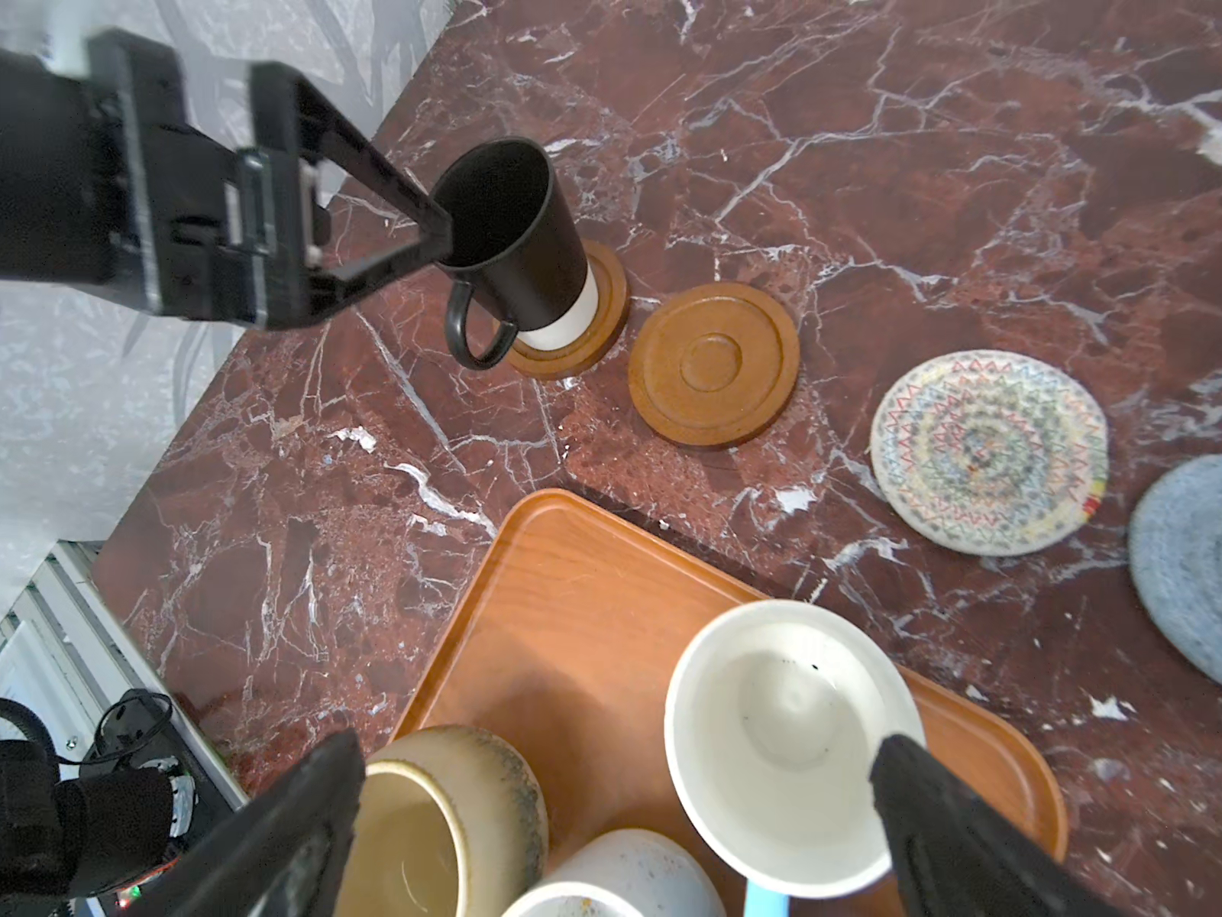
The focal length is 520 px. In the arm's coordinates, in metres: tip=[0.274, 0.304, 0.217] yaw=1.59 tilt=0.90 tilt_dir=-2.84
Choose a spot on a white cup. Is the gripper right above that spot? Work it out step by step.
White cup: at (789, 701)
Where the gripper would land: (710, 717)
Offset right in the picture ≈ 0.028 m
Offset up in the picture ≈ 0.003 m
Picture right, in the arm's axes = (cos(yaw), sin(yaw)) = (cos(1.59), sin(1.59)) = (-0.019, 1.000)
Picture up, in the arm's axes = (-sin(yaw), cos(yaw)) = (-1.000, -0.019)
Move = offset right × picture right + offset up × picture up = 0.028 × (-0.019, 1.000) + 0.003 × (-1.000, -0.019) = (-0.004, 0.028) m
Goal = tip + move = (0.274, 0.304) + (-0.004, 0.028) = (0.270, 0.332) m
Length of the move = √((-0.004)² + 0.028²) = 0.028 m
Lined up (within 0.02 m)? 0.028 ≥ 0.02, so no
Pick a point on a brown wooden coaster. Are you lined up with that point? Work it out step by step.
Brown wooden coaster: at (717, 348)
Where the gripper would land: (710, 717)
Offset right in the picture ≈ 0.010 m
Offset up in the picture ≈ 0.201 m
Picture right, in the arm's axes = (cos(yaw), sin(yaw)) = (cos(1.59), sin(1.59)) = (-0.019, 1.000)
Picture up, in the arm's axes = (-sin(yaw), cos(yaw)) = (-1.000, -0.019)
Move = offset right × picture right + offset up × picture up = 0.010 × (-0.019, 1.000) + 0.201 × (-1.000, -0.019) = (-0.201, 0.006) m
Goal = tip + move = (0.274, 0.304) + (-0.201, 0.006) = (0.073, 0.310) m
Length of the move = √((-0.201)² + 0.006²) = 0.201 m
Lined up (within 0.02 m)? 0.201 ≥ 0.02, so no
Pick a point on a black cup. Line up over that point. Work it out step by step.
Black cup: at (518, 262)
Where the gripper would land: (710, 717)
Offset right in the picture ≈ -0.086 m
Offset up in the picture ≈ 0.218 m
Picture right, in the arm's axes = (cos(yaw), sin(yaw)) = (cos(1.59), sin(1.59)) = (-0.019, 1.000)
Picture up, in the arm's axes = (-sin(yaw), cos(yaw)) = (-1.000, -0.019)
Move = offset right × picture right + offset up × picture up = -0.086 × (-0.019, 1.000) + 0.218 × (-1.000, -0.019) = (-0.216, -0.090) m
Goal = tip + move = (0.274, 0.304) + (-0.216, -0.090) = (0.058, 0.214) m
Length of the move = √((-0.216)² + (-0.090)²) = 0.234 m
Lined up before the move (within 0.02 m)? 0.234 ≥ 0.02, so no
